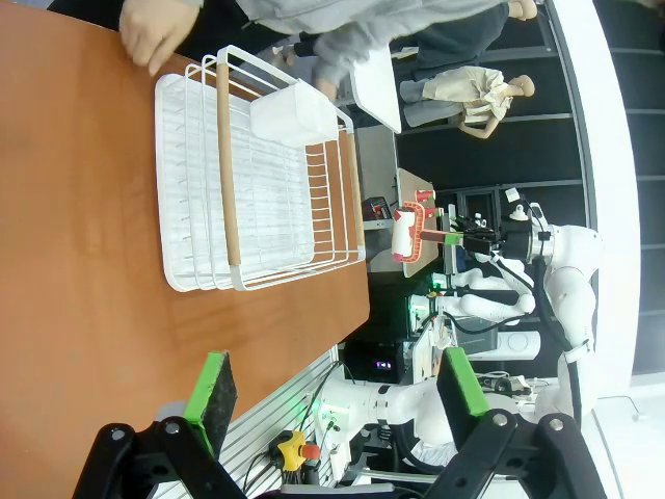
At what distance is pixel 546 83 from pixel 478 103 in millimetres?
1578

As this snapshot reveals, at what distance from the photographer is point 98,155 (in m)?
0.36

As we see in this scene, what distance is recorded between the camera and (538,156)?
3.32m

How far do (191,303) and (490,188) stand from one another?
362.6cm

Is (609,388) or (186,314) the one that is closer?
(186,314)

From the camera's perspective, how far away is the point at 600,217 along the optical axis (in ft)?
9.78

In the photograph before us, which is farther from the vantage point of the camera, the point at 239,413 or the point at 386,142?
the point at 386,142

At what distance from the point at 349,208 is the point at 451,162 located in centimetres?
294.6

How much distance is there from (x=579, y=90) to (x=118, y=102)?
3906 millimetres

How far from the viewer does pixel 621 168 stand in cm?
280.8

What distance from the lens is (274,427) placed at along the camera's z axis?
0.81 metres

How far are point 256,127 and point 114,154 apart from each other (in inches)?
12.14

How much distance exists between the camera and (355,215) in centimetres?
110.0

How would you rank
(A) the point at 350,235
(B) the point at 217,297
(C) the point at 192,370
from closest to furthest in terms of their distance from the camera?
(C) the point at 192,370 < (B) the point at 217,297 < (A) the point at 350,235

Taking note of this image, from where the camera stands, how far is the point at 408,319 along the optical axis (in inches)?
80.49

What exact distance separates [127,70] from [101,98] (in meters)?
0.06

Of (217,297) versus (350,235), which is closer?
(217,297)

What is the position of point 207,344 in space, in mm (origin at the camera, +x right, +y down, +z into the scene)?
(-183, 131, 521)

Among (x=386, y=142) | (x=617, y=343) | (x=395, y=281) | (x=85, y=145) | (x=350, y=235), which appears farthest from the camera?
(x=617, y=343)

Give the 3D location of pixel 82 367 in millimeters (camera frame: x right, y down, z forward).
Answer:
(-268, 120, 330)

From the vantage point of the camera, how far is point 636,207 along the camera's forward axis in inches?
110.04

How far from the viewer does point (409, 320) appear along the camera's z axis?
6.712 ft

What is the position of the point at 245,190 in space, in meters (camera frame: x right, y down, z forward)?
(-0.149, -0.111, 0.633)
